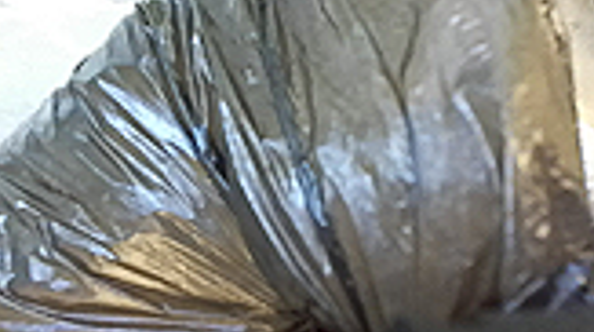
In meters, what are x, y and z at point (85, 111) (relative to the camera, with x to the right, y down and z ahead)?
(-0.090, -0.023, 0.141)

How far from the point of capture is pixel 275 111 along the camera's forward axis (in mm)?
127

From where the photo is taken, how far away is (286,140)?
4.97 inches

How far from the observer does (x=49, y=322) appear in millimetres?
133

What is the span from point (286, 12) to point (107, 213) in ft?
0.37

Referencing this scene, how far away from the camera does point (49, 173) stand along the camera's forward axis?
140 millimetres

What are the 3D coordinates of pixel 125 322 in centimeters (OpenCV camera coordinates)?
(-6.9, 6.3, 13.1)

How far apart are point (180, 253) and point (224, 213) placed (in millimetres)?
24

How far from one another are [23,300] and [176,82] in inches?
4.26

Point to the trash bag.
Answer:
(399, 180)

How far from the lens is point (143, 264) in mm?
133

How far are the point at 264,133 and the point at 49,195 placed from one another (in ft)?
0.32

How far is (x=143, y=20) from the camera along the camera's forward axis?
5.68 inches

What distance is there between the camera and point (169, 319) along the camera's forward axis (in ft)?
0.44

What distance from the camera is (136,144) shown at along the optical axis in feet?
0.45
